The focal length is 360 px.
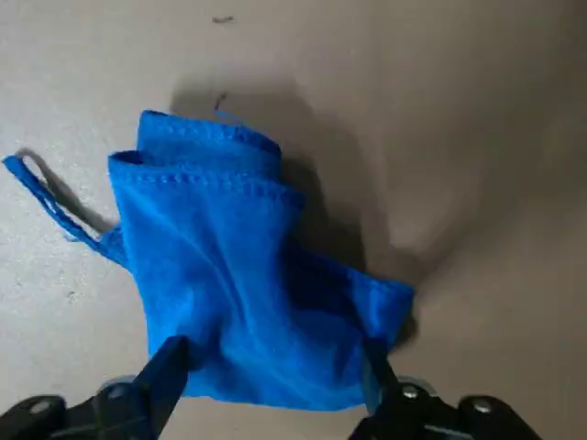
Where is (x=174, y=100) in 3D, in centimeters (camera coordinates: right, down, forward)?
(-4.6, -4.6, 13.4)

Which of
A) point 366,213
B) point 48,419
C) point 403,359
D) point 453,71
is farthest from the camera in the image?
point 403,359

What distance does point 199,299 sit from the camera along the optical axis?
0.133m

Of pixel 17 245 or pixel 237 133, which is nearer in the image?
pixel 237 133

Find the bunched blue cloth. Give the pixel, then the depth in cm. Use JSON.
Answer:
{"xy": [211, 265], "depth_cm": 12.9}

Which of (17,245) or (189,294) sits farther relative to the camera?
(17,245)

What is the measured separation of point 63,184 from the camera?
147 mm

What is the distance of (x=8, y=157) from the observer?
0.461 ft

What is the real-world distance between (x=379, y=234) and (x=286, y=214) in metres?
0.059

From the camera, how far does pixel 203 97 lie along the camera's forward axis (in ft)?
0.440

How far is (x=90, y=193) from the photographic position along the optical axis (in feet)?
0.490

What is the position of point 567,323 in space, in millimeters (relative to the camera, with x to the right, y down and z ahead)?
(142, 53, 183)

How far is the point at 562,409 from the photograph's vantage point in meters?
0.211

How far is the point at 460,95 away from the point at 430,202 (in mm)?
44

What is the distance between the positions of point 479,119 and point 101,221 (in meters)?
0.164

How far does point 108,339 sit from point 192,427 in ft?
0.254

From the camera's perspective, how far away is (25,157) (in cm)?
14.2

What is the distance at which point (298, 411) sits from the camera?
0.207 meters
